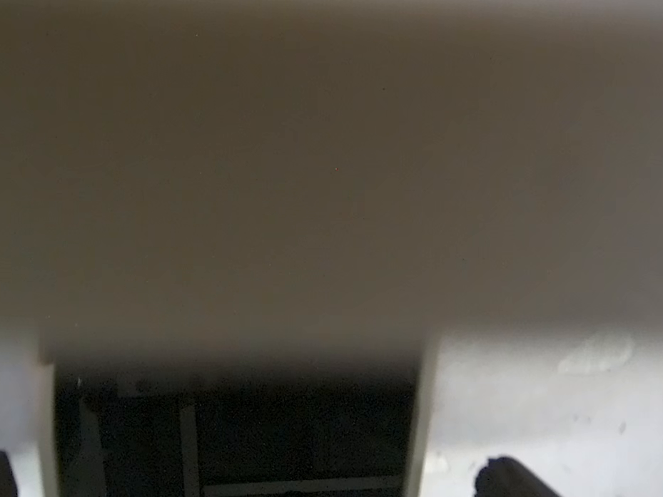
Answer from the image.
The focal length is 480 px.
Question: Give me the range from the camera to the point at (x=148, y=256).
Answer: ~0.088m

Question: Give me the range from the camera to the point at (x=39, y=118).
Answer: ~0.076m

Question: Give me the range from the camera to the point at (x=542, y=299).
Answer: ~0.114m

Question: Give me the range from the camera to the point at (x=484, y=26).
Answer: ~0.089m

